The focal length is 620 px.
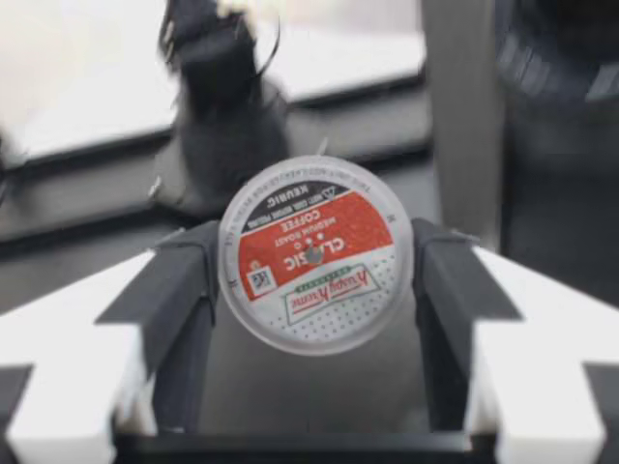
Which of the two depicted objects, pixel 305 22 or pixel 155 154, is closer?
pixel 155 154

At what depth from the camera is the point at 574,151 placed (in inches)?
12.13

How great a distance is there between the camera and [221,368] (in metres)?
0.51

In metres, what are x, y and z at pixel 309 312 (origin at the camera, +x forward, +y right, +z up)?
(0.121, 0.001, -0.014)

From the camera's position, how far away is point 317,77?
2.947 ft

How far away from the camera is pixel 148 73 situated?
3.256ft

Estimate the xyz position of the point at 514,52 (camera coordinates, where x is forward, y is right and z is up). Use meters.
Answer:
(0.304, 0.103, 0.093)

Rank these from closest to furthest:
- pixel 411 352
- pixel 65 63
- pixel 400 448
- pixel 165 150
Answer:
pixel 400 448
pixel 411 352
pixel 165 150
pixel 65 63

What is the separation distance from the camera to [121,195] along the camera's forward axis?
72.9 cm

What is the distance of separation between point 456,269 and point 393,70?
827mm

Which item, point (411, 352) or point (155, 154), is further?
point (155, 154)

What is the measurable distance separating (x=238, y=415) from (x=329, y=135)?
1.320 ft

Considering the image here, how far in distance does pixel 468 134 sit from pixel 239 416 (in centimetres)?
26.6

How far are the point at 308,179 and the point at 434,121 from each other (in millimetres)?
327

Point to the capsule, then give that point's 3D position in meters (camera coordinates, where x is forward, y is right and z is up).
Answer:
(314, 257), at (0.121, 0.002, -0.003)

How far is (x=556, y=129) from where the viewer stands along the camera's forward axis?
30.5cm

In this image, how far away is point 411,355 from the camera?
0.49m

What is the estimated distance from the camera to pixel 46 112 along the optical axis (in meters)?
0.94
